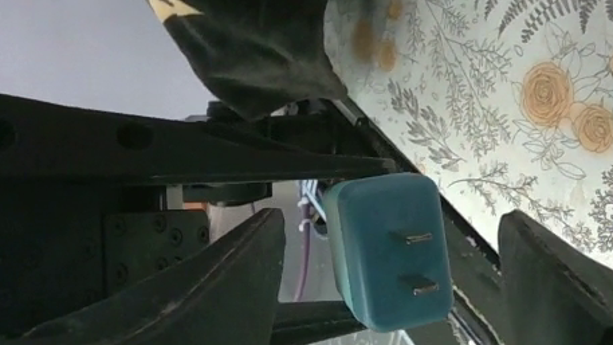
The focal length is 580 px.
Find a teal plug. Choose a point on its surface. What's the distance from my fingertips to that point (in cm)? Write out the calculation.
Where the fingertips would meet: at (391, 215), depth ≈ 14.9 cm
Teal plug: at (382, 210), depth ≈ 16.2 cm
Ahead = object depth − fingertip depth = 16.2 − 14.9 = 1.3 cm
Right of the fingertips ≈ -0.2 cm
Down from the fingertips ≈ 0.0 cm
Distance = √(ahead² + right² + down²) = √(1.3² + (-0.2)² + 0.0²) = 1.3 cm
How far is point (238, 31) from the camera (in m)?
0.408
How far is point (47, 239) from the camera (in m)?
0.158
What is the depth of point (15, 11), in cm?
63.6
